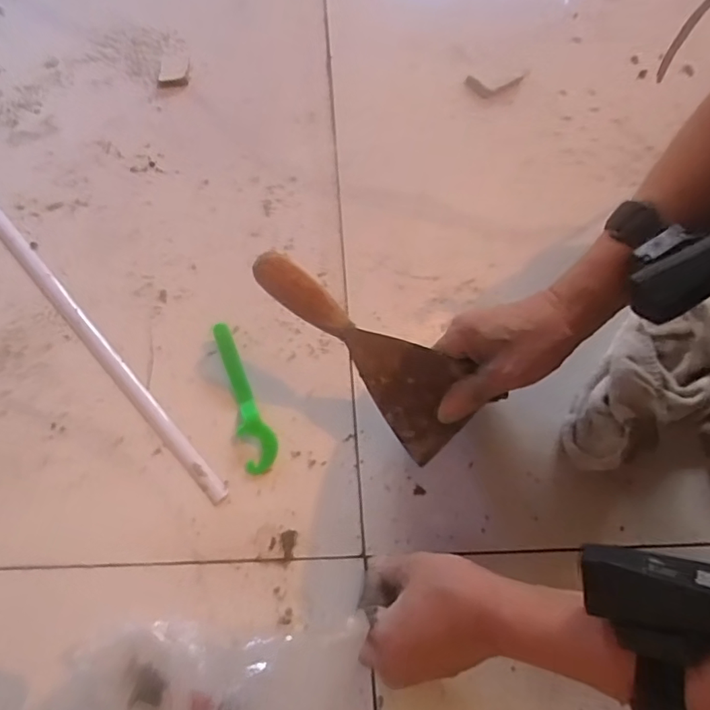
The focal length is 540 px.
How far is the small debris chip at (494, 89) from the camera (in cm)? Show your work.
Edge pixels: (463, 82), (523, 81)
True size ~ 6.4 cm
Size in pixels = sqrt((523 - 463)**2 + (82 - 81)**2) = 60 px
Distance = focal length * true size / size in pixels = 540 * 6.4 / 60 = 57.6 cm
